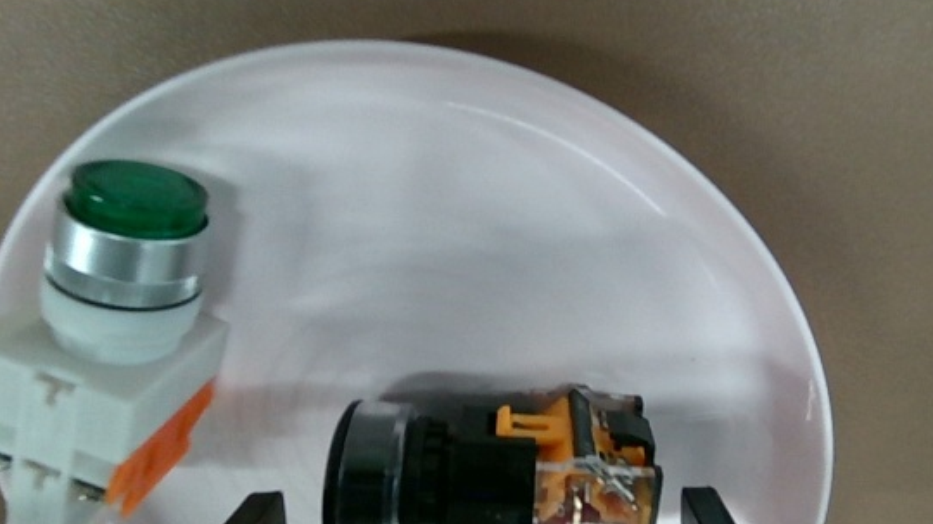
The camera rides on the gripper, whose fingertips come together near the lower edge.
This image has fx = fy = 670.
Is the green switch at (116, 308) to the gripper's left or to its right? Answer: left
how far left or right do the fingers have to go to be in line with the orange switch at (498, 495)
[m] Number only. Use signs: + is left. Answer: -0.005
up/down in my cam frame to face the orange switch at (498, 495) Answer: up
